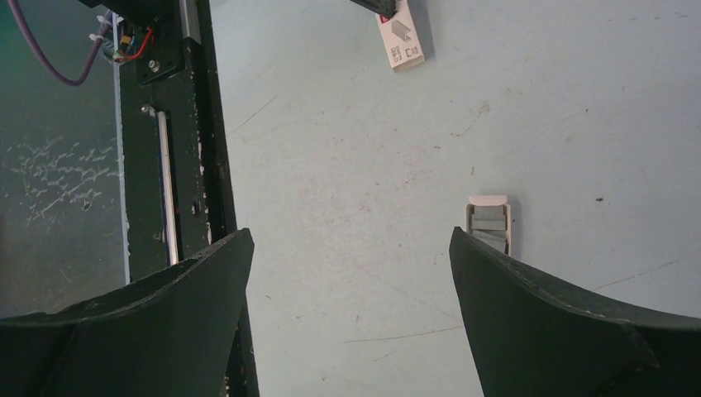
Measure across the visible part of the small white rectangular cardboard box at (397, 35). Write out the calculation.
Actual size ≈ 3.0 cm
Opposite edges: (382, 40), (415, 30)
Size in pixels = √((415 − 382)² + (40 − 30)²) = 34 px
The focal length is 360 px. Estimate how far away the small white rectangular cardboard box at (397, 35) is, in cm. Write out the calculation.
Distance from the camera = focal length × actual size ÷ size in pixels = 360 × 3.0 ÷ 34 = 31.8 cm
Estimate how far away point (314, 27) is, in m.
0.379
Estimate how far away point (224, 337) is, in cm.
11.7
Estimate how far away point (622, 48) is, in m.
0.277
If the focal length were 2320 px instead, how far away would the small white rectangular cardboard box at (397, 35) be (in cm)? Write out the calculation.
Distance from the camera = focal length × actual size ÷ size in pixels = 2320 × 3.0 ÷ 34 = 204.7 cm
